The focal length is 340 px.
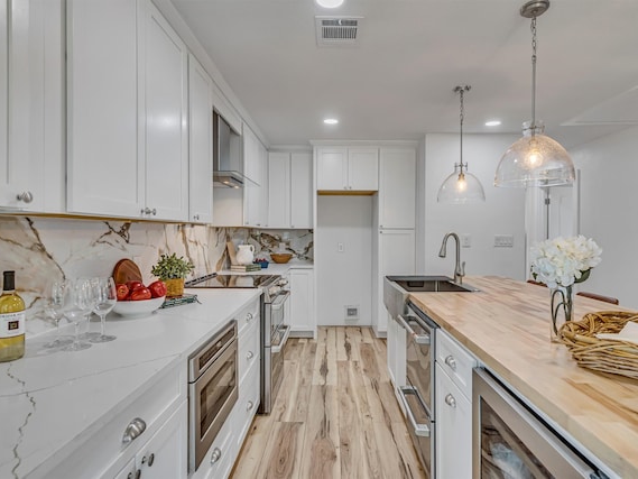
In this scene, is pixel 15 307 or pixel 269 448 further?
pixel 269 448

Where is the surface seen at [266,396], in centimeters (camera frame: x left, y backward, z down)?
(37, -250, 113)

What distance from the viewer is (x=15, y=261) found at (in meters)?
1.27

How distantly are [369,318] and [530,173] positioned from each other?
10.6 ft

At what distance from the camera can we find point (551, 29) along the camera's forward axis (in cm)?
187

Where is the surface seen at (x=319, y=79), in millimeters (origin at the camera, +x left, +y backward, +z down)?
(-5, -2524, -1172)

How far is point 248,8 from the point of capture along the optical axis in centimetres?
178

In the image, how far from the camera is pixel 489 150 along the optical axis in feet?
12.6

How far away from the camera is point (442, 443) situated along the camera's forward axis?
5.00ft

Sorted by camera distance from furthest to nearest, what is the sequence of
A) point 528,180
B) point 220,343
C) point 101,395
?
point 528,180, point 220,343, point 101,395

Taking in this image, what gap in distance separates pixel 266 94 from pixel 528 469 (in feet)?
9.31

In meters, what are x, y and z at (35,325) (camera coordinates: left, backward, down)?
(1.06, -1.33, 0.32)

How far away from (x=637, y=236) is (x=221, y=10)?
4.34m

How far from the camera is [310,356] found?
366 cm

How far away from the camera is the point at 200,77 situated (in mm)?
2208

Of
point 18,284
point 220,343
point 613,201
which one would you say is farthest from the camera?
point 613,201

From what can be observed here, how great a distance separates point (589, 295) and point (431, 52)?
79.3 inches

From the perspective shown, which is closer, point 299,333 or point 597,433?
point 597,433

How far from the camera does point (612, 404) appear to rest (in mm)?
718

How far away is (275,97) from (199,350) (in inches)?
88.5

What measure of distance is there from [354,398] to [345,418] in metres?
0.30

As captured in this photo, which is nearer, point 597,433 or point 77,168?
point 597,433

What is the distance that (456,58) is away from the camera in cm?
221
